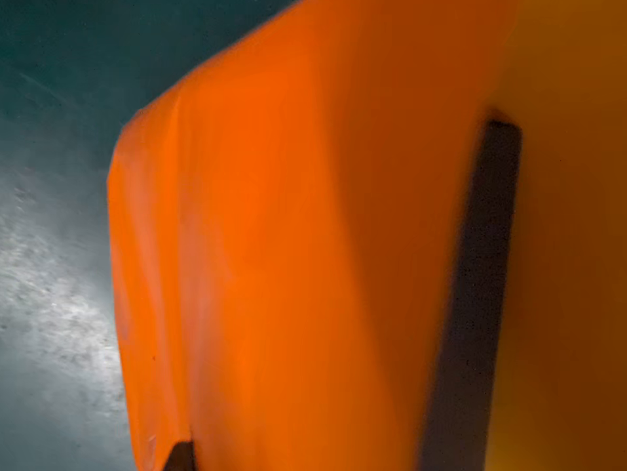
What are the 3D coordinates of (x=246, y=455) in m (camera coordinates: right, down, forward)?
(-0.012, 0.035, 0.075)

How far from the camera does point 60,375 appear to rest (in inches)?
9.19

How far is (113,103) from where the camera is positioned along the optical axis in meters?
0.22

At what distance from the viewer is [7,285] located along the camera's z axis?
219 mm

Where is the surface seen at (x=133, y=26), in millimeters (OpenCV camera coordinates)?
(-96, -104, 218)

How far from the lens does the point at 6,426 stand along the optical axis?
230mm

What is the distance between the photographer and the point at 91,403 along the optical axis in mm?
240

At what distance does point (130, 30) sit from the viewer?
21.8 centimetres

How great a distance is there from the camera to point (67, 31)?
0.21m

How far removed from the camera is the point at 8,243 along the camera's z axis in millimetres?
216

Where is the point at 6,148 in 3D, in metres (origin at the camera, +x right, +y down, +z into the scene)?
(-0.166, -0.044, 0.210)

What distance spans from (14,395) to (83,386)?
4.0 centimetres

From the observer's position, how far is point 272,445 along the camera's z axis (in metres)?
0.07
